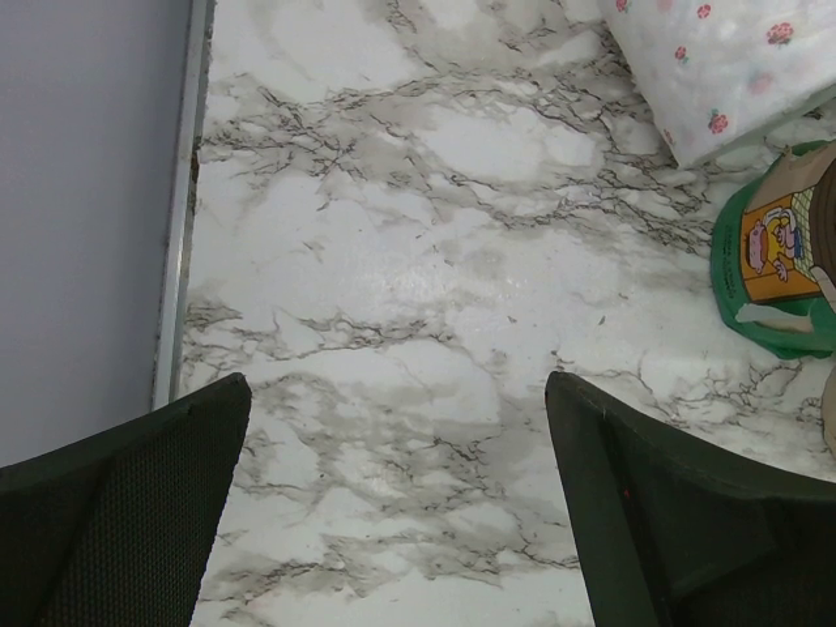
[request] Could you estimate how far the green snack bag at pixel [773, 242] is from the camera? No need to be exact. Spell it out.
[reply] Two hundred forty-three millimetres
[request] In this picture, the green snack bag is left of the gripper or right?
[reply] Right
